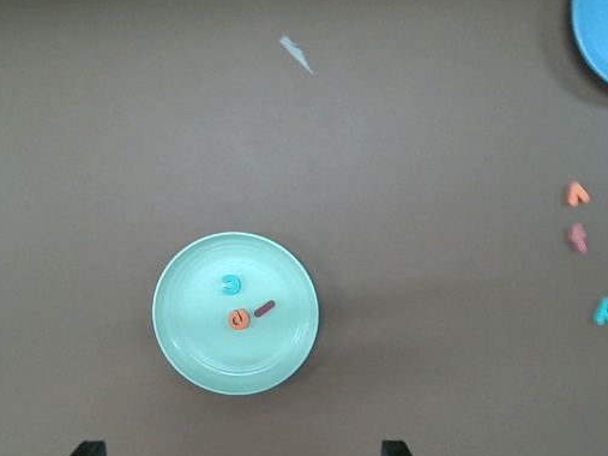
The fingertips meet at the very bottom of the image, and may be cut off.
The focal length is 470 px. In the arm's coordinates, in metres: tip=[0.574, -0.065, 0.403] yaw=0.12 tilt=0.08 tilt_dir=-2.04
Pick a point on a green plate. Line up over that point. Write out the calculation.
Green plate: pixel (224, 359)
Where the gripper would land: (281, 275)
Gap right in the image ≈ -0.071 m
Gap up in the image ≈ -0.103 m
Image right, in the arm's axes = (cos(yaw), sin(yaw)) = (cos(0.12), sin(0.12)) = (0.993, 0.120)
Image up, in the arm's axes = (-sin(yaw), cos(yaw)) = (-0.120, 0.993)
Move = gap right × image right + gap up × image up = -0.071 × (0.993, 0.120) + (-0.103) × (-0.120, 0.993) = (-0.058, -0.111) m
Target = tip + move = (0.574, -0.065) + (-0.058, -0.111) = (0.516, -0.176) m
Length of the move = √((-0.058)² + (-0.111)²) = 0.125 m
Lined up already (within 0.02 m)? 0.125 ≥ 0.02, so no
